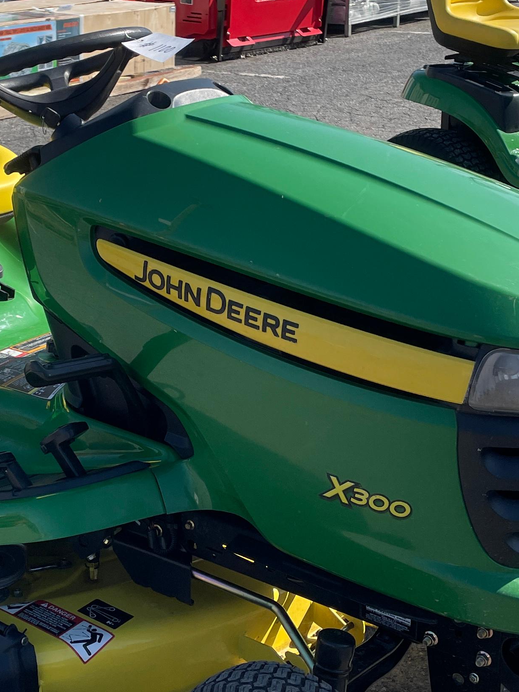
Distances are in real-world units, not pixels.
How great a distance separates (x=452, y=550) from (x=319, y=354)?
0.35 metres

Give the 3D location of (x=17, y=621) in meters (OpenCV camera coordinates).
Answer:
(-0.45, 0.51, 2.28)

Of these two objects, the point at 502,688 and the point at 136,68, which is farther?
the point at 136,68

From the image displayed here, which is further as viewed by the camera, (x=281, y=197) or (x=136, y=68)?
(x=136, y=68)

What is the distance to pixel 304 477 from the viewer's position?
6.39ft

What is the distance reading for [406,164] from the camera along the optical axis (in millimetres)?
2107

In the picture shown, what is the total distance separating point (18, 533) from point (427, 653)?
715 mm

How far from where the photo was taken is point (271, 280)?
1897 millimetres

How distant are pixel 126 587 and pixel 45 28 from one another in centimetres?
654

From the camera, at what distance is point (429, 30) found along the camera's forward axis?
13206 millimetres

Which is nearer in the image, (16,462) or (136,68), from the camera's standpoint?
(16,462)

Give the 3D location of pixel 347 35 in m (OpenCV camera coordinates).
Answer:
(0.89, -3.15, 12.47)

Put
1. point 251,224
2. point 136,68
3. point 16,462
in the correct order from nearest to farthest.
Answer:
point 251,224, point 16,462, point 136,68

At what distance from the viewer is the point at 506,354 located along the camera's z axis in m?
1.78

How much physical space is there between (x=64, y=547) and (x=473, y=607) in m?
0.92

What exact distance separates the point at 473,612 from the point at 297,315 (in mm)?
508

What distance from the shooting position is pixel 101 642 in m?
2.22

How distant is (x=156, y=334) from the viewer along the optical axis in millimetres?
2063

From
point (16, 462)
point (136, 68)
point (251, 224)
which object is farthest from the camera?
point (136, 68)

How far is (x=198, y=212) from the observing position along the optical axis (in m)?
1.97

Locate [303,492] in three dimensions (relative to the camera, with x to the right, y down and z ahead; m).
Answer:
(0.07, 0.23, 1.96)

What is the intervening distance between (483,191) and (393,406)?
0.44 meters

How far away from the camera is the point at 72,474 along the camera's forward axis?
7.07ft
